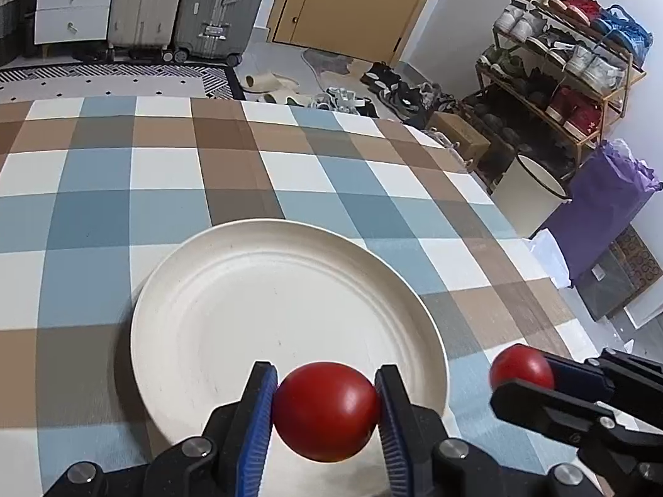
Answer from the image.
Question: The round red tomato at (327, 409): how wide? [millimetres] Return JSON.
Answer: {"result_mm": 31}

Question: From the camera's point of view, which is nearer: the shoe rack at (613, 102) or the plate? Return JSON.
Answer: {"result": "plate"}

